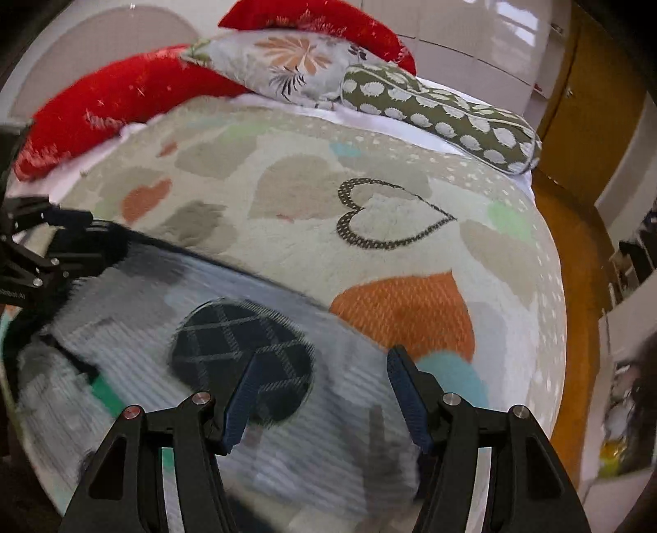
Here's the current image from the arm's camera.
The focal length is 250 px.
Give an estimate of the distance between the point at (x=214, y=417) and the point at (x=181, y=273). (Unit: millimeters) 172 mm
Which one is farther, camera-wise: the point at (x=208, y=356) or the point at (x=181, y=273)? The point at (x=181, y=273)
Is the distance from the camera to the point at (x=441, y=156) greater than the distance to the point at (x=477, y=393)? Yes
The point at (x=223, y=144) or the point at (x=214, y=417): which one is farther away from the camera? The point at (x=223, y=144)
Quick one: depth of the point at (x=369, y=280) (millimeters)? 200 mm
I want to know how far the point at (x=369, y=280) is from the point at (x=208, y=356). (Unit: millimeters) 136 mm
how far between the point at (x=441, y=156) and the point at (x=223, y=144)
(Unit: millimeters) 338 mm
